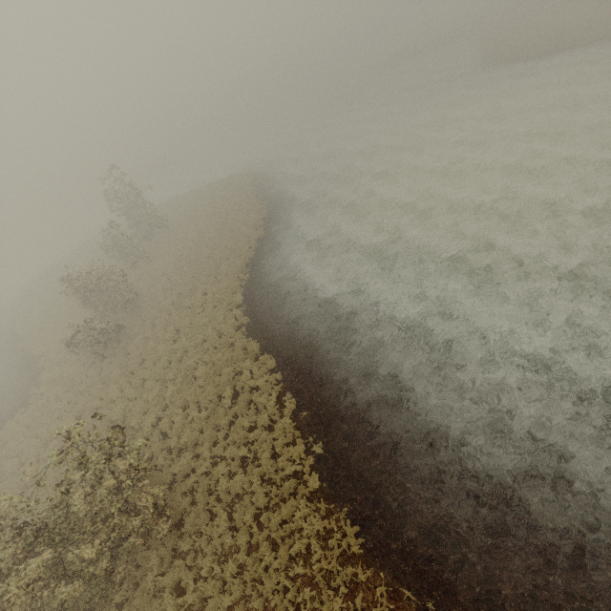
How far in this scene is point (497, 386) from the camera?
1123 cm

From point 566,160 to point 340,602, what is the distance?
26277 millimetres

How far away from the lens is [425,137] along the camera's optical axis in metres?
30.0

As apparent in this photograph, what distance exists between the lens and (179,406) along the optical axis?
15.5 meters

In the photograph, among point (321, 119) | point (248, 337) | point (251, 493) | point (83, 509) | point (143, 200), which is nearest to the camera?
point (83, 509)

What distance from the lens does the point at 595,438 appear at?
921cm

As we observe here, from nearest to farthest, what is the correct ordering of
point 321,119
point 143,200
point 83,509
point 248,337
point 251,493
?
point 83,509 < point 251,493 < point 248,337 < point 143,200 < point 321,119

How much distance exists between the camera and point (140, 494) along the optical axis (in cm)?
1027

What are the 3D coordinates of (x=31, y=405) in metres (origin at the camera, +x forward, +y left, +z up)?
(20.14, 18.10, -6.58)

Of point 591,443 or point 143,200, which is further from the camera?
point 143,200

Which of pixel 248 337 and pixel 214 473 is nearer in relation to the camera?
pixel 214 473

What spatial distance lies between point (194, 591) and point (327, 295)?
45.0 ft

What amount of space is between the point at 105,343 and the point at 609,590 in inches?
1022

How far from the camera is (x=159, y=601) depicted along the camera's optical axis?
9.80m

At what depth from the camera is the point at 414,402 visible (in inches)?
465

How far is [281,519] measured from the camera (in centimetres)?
998

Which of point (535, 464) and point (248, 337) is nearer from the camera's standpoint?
point (535, 464)

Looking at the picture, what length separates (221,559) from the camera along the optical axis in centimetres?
1020

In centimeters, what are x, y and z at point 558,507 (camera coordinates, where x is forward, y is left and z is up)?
(841, -695, -556)

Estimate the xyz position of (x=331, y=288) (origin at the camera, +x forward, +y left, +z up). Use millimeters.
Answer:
(18391, -1580, 1006)
